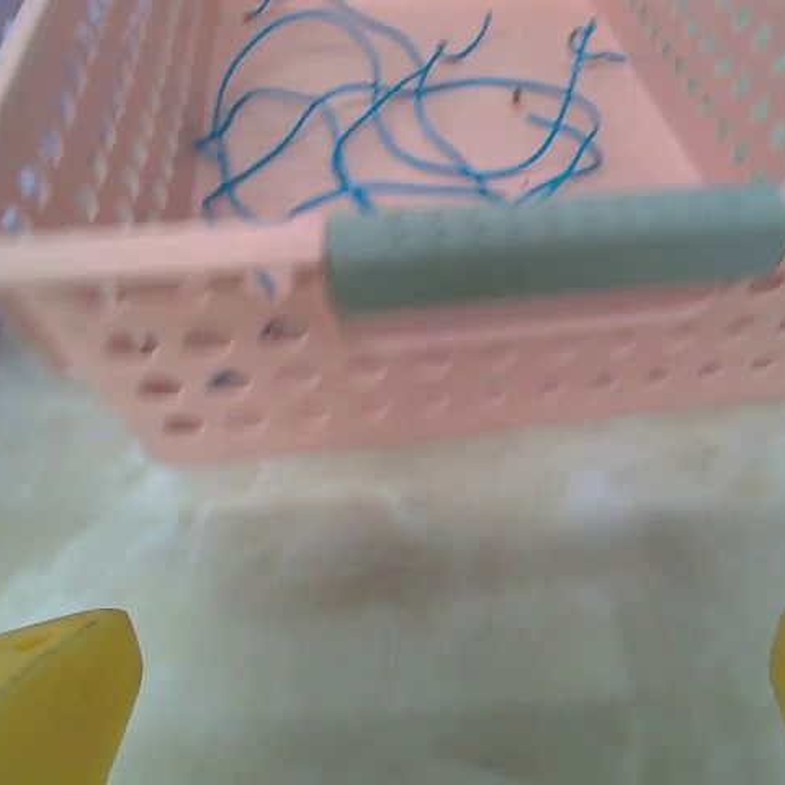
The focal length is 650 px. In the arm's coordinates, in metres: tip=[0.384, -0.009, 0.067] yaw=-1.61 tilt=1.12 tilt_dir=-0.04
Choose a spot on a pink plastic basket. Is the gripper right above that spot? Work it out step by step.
Pink plastic basket: pixel (72, 180)
Going straight down, the gripper lands at: (457, 725)
Gap right in the picture ≈ -0.087 m
Gap up in the picture ≈ 0.101 m
Picture right, in the arm's axes = (cos(yaw), sin(yaw)) = (cos(-1.61), sin(-1.61)) = (-0.039, -0.999)
Picture up, in the arm's axes = (-sin(yaw), cos(yaw)) = (0.999, -0.039)
Move = gap right * picture right + gap up * picture up = -0.087 * (-0.039, -0.999) + 0.101 * (0.999, -0.039) = (0.104, 0.083) m
Target = tip + move = (0.384, -0.009) + (0.104, 0.083) = (0.488, 0.074) m
Distance to move = sqrt(0.104^2 + 0.083^2) = 0.133 m
Lined up (within 0.02 m)? 0.133 >= 0.02, so no
